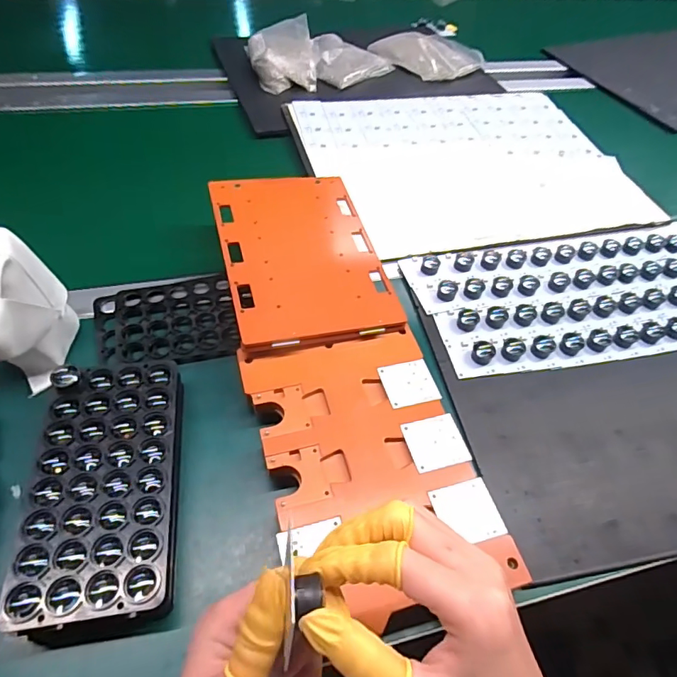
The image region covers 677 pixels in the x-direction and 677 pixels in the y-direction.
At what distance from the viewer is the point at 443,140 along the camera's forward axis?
735mm

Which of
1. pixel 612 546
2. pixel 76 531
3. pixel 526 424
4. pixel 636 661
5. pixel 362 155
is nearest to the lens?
pixel 76 531

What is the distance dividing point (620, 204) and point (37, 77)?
0.938 metres

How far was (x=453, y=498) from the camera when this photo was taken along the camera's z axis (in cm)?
36.8

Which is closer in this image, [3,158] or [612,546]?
[612,546]

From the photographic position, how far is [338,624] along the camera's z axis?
196 mm

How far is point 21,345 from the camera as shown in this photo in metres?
0.396

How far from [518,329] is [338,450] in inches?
9.95

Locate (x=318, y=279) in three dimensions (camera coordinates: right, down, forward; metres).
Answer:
(-0.020, -0.060, 0.476)

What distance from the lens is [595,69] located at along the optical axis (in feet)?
3.426

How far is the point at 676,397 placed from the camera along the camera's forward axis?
48.0 centimetres

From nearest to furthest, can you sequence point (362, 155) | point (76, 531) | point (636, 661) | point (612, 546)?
1. point (76, 531)
2. point (612, 546)
3. point (362, 155)
4. point (636, 661)

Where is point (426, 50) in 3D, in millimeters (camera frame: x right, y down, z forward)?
(160, -527, 868)

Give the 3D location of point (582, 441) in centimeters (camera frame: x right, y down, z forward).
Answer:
(22.9, 9.7, 44.4)

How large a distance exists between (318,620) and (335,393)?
0.233 meters

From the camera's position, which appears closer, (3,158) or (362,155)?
(362,155)

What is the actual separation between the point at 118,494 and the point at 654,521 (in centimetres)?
43.3

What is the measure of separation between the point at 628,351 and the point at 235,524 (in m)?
0.434

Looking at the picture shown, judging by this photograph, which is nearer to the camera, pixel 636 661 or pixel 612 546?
pixel 612 546

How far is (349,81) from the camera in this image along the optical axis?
32.56 inches

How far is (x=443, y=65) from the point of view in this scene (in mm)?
872

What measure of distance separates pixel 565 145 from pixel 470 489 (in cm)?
63.2

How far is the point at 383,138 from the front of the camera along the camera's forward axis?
72.7 centimetres
